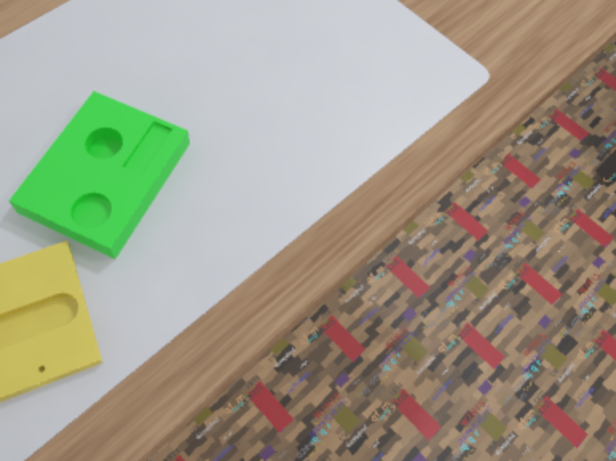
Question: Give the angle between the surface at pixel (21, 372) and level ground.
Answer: 0 degrees.

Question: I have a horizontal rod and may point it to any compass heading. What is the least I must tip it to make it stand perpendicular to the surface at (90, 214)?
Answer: 90 degrees.

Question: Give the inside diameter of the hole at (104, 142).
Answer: 0.03 meters.

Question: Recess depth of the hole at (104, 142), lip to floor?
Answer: 0.02 meters.

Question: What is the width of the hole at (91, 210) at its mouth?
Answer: 0.04 meters.

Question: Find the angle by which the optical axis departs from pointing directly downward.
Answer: 26 degrees.

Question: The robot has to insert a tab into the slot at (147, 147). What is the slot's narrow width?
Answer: 0.02 meters.

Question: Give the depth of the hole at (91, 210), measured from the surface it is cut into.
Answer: 0.01 meters.

